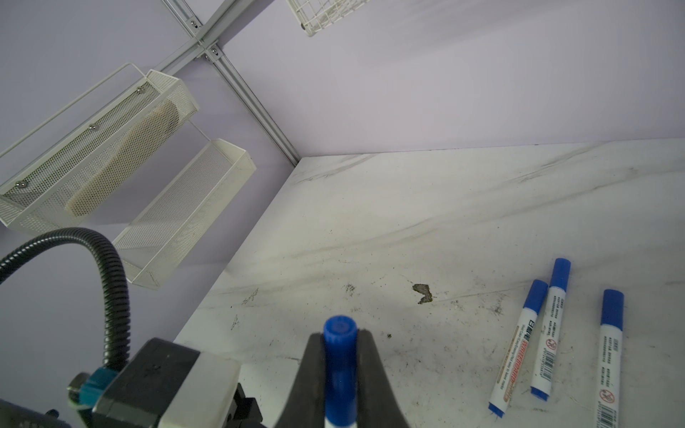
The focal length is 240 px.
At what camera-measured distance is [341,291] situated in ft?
1.35

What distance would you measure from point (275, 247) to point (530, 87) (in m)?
0.55

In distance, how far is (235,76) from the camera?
655 millimetres

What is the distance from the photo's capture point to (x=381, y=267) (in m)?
0.40

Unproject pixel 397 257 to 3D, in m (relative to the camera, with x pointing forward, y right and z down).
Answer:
(0.393, 0.097, 0.077)

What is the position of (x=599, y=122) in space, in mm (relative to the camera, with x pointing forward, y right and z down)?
(319, 348, -106)

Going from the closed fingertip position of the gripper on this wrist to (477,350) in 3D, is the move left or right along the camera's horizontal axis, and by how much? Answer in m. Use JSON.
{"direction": "right", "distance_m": 0.158}

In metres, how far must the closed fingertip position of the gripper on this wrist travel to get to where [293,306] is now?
0.38

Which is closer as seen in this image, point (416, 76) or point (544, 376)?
point (544, 376)

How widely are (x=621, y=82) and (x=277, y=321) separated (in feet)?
1.91

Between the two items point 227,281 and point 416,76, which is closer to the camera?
point 416,76

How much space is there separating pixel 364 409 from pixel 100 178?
0.54 m

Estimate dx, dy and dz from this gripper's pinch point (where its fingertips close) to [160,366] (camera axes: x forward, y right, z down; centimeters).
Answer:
(1.0, -7.6, 1.4)

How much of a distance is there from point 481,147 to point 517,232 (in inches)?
6.98

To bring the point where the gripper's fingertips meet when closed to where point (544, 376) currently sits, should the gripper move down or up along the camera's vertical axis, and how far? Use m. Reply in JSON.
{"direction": "down", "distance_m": 0.098}

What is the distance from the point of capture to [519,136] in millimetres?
386

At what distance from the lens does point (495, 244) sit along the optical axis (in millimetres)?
326

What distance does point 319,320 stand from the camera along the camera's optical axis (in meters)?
0.40

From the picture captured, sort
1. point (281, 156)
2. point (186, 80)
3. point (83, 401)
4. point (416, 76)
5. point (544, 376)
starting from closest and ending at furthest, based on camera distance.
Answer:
point (83, 401)
point (544, 376)
point (416, 76)
point (186, 80)
point (281, 156)

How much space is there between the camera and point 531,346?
0.25m

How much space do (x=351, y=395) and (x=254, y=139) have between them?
29.25 inches

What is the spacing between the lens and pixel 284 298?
472 mm

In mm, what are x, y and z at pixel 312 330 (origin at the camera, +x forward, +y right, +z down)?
(397, -43, 191)

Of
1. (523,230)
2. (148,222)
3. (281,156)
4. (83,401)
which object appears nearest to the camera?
(83,401)

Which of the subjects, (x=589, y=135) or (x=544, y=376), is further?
(x=589, y=135)

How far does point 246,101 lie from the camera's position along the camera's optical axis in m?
0.69

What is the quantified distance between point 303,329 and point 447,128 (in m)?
0.42
